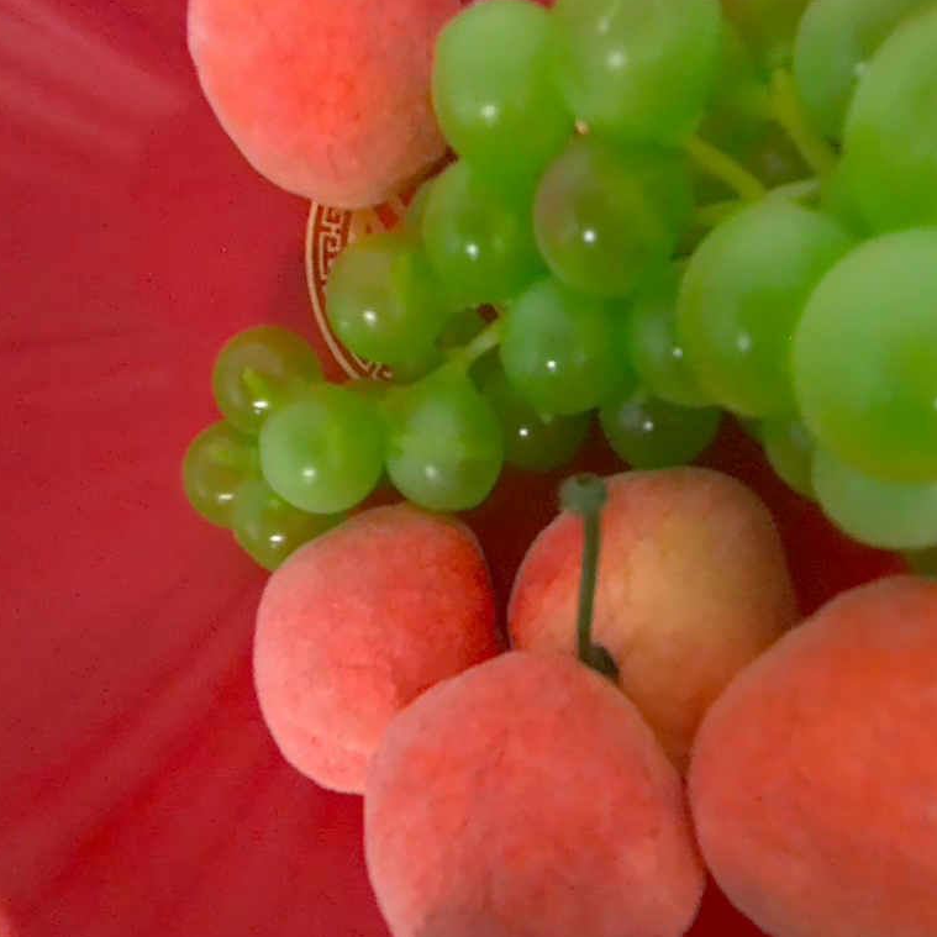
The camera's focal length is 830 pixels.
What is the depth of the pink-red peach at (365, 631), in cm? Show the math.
Real size: about 4.0 cm
Opposite edges: (269, 729), (466, 529)
Size in pixels = sqrt((466 - 269)^2 + (729 - 529)^2) = 281 px
Distance from the camera = focal length * real size / size in pixels = 830 * 4.0 / 281 = 11.8 cm
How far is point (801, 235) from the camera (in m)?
0.075
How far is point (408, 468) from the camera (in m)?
0.123
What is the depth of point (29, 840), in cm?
12.9
